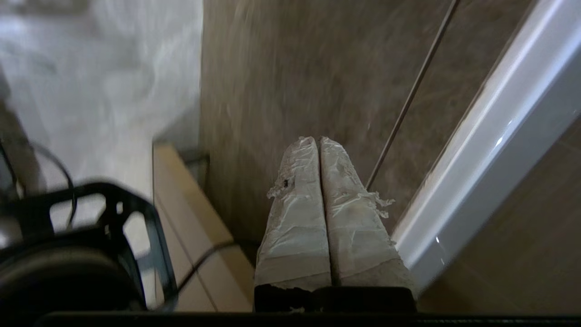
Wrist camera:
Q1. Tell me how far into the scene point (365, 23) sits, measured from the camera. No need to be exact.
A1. 35 cm

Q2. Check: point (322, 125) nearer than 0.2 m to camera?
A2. No

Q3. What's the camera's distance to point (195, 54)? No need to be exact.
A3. 69 cm

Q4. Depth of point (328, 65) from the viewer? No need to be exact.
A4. 41 cm

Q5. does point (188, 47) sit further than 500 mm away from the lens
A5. Yes

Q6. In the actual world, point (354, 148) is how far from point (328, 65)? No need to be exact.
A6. 12 cm

